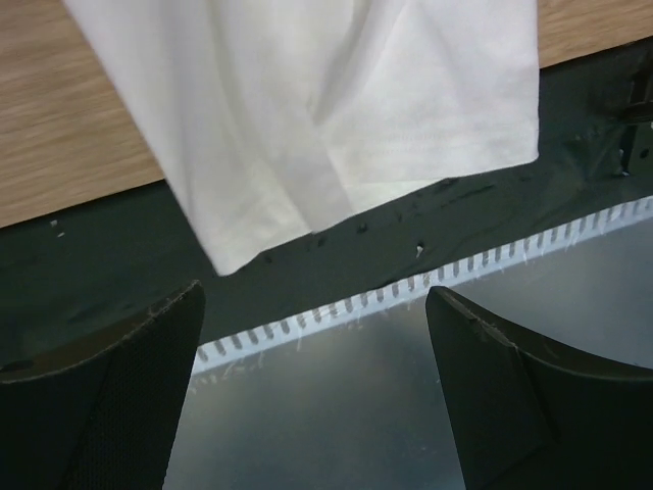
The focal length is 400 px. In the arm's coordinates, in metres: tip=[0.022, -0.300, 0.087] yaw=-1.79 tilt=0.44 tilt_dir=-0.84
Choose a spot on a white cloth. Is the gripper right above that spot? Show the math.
White cloth: pixel (289, 116)
Where the gripper would land: (282, 214)
Offset right in the picture ≈ 0.007 m
Offset up in the picture ≈ 0.049 m
Picture right, in the arm's axes = (cos(yaw), sin(yaw)) = (cos(-1.79), sin(-1.79)) = (-0.217, -0.976)
Picture up, in the arm's axes = (-sin(yaw), cos(yaw)) = (0.976, -0.217)
Move = offset right × picture right + offset up × picture up = 0.007 × (-0.217, -0.976) + 0.049 × (0.976, -0.217) = (0.046, -0.017) m
Goal = tip + move = (0.022, -0.300) + (0.046, -0.017) = (0.068, -0.317) m
Distance to move = √(0.046² + (-0.017)²) = 0.049 m
Lined up (within 0.02 m)? 0.049 ≥ 0.02, so no
